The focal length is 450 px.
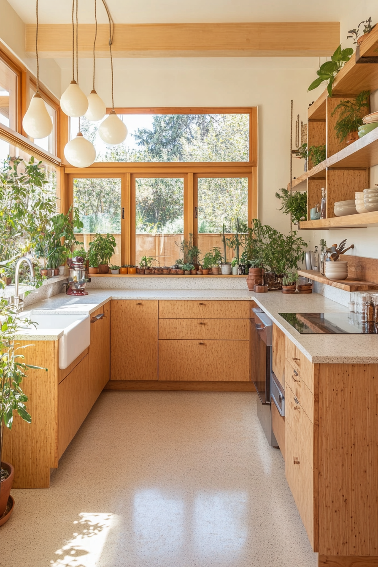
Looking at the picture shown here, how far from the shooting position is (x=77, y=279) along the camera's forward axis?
4.22 metres

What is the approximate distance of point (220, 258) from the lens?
15.8 feet

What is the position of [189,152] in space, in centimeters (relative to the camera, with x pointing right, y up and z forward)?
(0, 138, 475)

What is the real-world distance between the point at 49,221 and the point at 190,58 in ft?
6.61

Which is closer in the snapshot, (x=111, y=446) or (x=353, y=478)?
(x=353, y=478)

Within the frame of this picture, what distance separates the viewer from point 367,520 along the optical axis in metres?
1.76

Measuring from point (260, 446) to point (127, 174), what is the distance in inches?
121

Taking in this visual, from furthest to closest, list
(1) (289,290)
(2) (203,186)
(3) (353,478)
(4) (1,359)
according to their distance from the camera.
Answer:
(2) (203,186) > (1) (289,290) > (4) (1,359) > (3) (353,478)

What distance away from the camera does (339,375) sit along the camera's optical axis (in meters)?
1.80

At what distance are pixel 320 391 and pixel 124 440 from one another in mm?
1817

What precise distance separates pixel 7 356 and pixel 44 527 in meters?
0.85

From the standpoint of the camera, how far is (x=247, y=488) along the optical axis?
254 centimetres

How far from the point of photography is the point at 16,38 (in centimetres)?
345

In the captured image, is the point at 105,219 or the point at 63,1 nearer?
the point at 63,1

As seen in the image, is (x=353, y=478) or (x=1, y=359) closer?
(x=353, y=478)

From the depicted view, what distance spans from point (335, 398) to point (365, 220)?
947 mm

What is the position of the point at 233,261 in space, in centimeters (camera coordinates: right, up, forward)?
(47, 23, 478)

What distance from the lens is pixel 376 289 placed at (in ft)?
8.68

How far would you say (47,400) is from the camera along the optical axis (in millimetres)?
2564

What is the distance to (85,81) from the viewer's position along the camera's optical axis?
4.69 metres

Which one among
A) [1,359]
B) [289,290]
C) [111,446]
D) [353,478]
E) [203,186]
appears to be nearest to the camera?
[353,478]

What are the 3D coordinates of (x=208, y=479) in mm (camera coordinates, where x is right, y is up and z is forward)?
(115, -1151, 2633)

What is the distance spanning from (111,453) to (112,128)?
2073 millimetres
